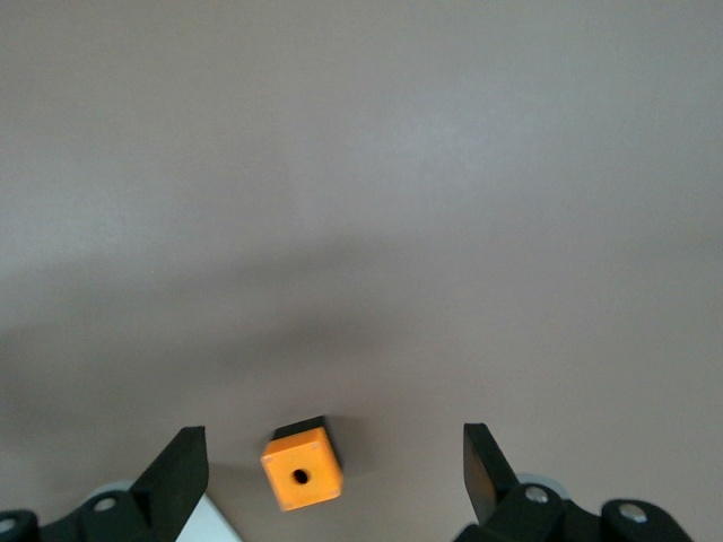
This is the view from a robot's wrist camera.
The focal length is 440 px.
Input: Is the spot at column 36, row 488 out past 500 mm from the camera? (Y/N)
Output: Y
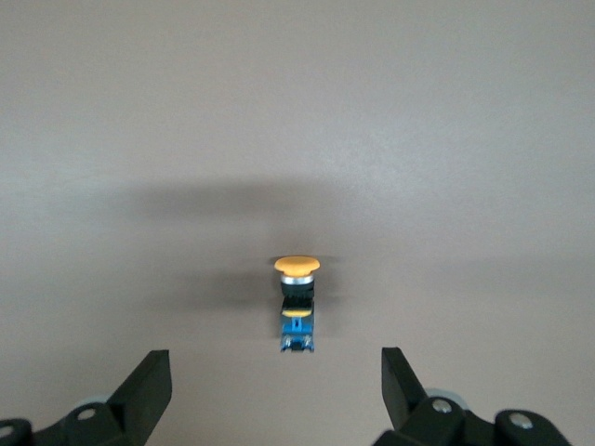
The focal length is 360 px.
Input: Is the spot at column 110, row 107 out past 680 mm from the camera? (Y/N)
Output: N
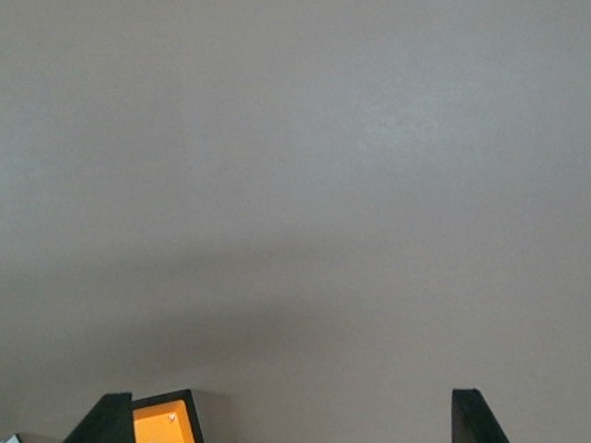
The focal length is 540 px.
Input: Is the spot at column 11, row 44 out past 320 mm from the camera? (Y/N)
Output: Y
